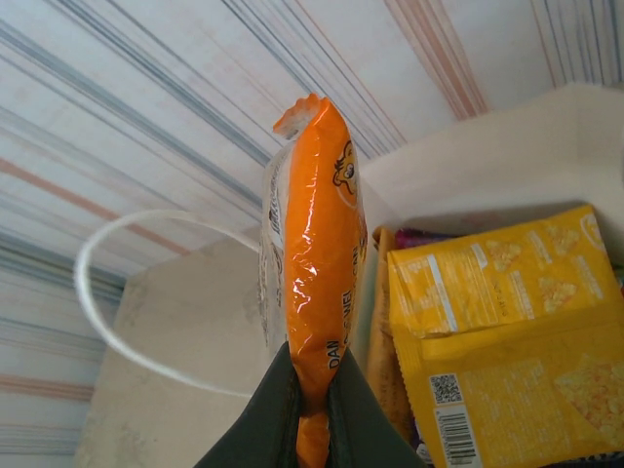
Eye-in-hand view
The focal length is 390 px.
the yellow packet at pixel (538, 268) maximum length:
12cm
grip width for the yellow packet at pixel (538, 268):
6cm
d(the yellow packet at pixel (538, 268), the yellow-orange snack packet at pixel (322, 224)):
20cm
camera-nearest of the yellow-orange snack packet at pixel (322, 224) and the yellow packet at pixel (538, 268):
the yellow-orange snack packet
